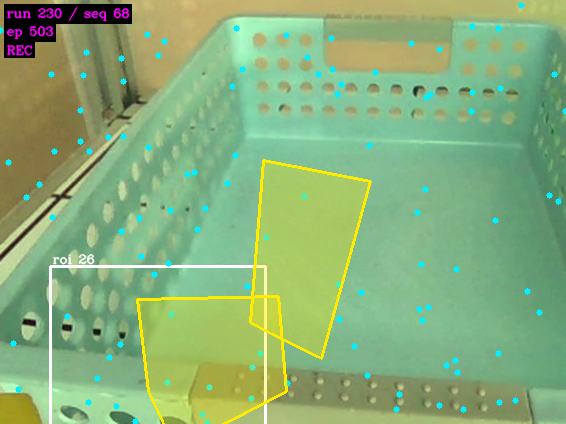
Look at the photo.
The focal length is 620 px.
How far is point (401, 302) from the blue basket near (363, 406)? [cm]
approximately 14.2 centimeters
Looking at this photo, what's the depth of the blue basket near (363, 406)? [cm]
approximately 14.1 centimeters
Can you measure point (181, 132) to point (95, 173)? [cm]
approximately 8.4 centimeters
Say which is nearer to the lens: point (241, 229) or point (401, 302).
point (401, 302)
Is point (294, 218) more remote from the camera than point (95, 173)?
yes
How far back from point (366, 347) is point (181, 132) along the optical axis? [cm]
approximately 5.4 centimeters
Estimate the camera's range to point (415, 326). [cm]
approximately 26.5 centimeters
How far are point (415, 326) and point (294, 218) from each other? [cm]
approximately 10.3 centimeters
